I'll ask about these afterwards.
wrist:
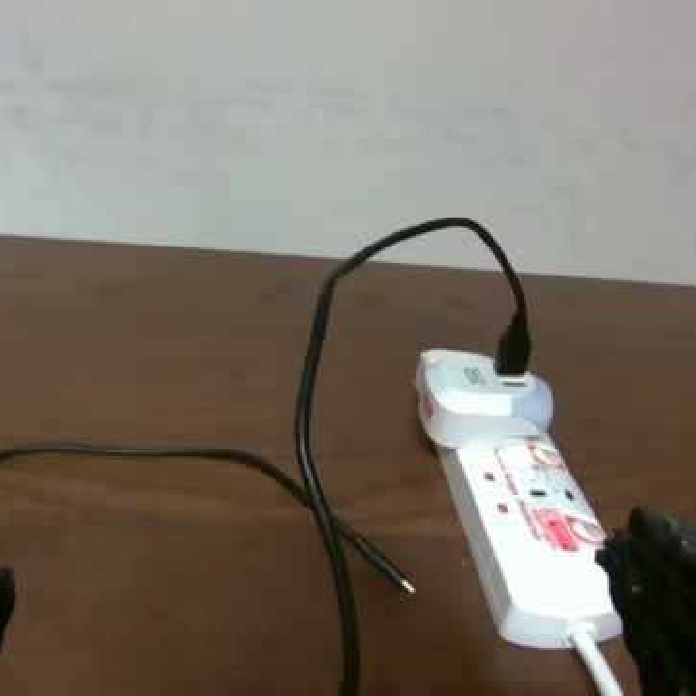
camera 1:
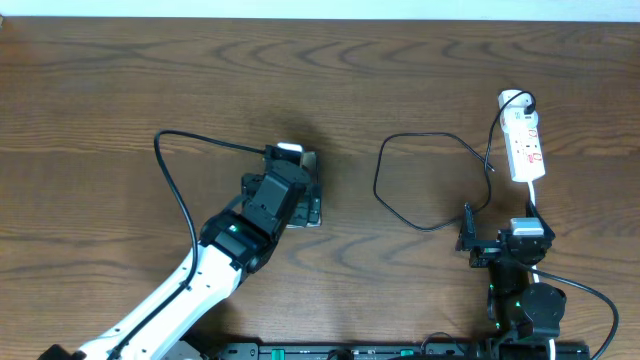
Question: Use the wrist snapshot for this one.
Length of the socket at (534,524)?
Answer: 10.1 cm

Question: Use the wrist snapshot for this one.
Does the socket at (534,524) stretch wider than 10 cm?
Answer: no

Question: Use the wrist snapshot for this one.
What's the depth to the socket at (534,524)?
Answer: 29.3 cm

